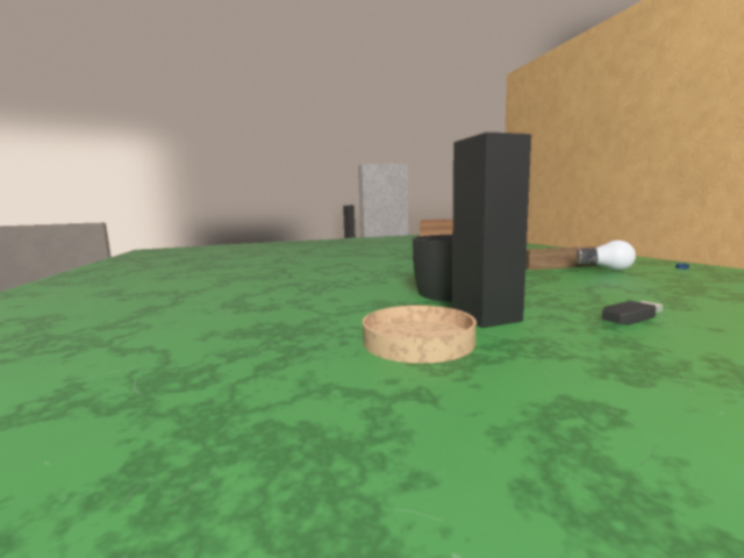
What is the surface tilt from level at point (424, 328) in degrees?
~0 degrees

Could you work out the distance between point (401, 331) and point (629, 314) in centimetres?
~13.3 cm

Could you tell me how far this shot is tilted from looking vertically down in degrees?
~79 degrees

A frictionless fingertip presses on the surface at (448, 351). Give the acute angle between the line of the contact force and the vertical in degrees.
~89 degrees

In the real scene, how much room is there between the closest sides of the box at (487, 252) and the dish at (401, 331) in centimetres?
~1.3 cm

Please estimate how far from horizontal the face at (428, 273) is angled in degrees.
~85 degrees

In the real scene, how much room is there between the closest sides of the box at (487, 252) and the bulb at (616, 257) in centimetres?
~18.7 cm

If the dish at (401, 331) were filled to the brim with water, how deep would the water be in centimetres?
~0.9 cm

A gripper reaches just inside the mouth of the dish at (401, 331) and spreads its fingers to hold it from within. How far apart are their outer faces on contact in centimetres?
~5.8 cm

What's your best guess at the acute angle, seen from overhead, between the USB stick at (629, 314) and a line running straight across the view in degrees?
~29 degrees

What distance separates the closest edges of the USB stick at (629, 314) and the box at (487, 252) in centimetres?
~4.6 cm

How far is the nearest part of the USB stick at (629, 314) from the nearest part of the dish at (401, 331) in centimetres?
~8.6 cm

